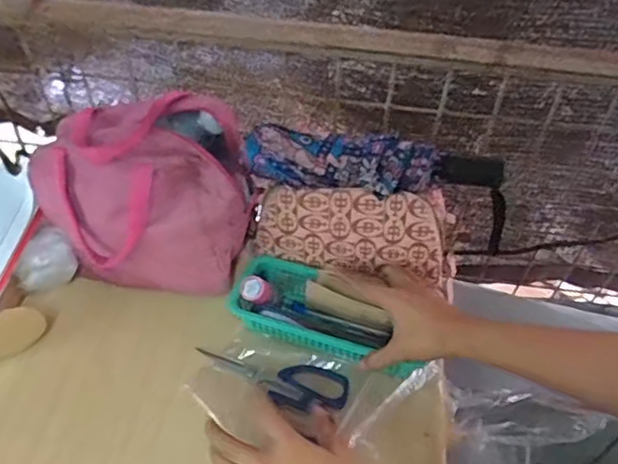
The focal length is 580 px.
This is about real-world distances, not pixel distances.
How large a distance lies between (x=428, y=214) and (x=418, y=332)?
0.142 meters

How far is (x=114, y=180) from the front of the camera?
611 millimetres

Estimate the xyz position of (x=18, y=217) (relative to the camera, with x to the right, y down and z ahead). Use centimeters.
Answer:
(-34.6, -1.7, 68.7)

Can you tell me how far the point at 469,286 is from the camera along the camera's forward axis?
87.2cm

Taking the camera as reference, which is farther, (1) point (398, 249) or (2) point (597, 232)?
(2) point (597, 232)

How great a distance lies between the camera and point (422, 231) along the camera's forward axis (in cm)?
65.5

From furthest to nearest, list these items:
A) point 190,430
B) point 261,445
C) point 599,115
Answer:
point 599,115 > point 190,430 > point 261,445

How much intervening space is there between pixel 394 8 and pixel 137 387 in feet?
2.344

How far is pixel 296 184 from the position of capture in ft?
2.040

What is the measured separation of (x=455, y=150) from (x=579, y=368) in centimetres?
53.6

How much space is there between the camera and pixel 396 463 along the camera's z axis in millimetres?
601

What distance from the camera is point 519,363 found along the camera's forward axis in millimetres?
535

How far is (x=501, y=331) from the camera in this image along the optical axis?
553 millimetres

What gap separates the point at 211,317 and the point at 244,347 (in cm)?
5.8

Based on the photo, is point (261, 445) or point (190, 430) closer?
point (261, 445)

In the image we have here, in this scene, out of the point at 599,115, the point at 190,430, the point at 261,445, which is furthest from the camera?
the point at 599,115

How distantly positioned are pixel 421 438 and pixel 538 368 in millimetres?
167

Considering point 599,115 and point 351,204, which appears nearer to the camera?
point 351,204

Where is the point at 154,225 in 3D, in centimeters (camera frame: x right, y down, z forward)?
(-17.0, -0.6, 63.6)

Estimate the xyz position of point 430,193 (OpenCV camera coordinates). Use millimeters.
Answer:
(139, -43, 662)

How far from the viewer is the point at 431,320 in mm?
573

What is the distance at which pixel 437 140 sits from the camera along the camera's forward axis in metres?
0.965

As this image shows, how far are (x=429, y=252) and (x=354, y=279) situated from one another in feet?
0.318
